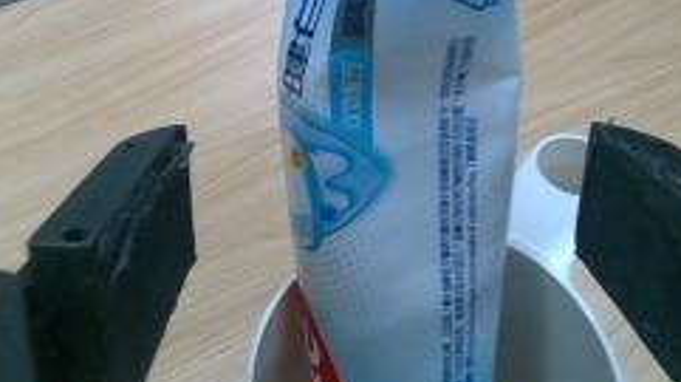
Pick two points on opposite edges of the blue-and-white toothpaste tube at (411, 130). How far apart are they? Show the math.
Physical size ≈ 4.1 cm
Edge pixels: (283, 130), (515, 130)
Size in the image = 515 − 283 = 232 px
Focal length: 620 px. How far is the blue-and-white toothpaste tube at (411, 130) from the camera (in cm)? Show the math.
Distance = focal length × physical size / size in the image = 620 × 4.1 / 232 = 11.0 cm
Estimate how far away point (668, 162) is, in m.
0.086
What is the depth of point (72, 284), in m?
0.067
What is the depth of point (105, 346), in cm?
6.9
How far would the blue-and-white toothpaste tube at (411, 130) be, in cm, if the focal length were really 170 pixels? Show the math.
Distance = focal length × physical size / size in the image = 170 × 4.1 / 232 = 3.0 cm
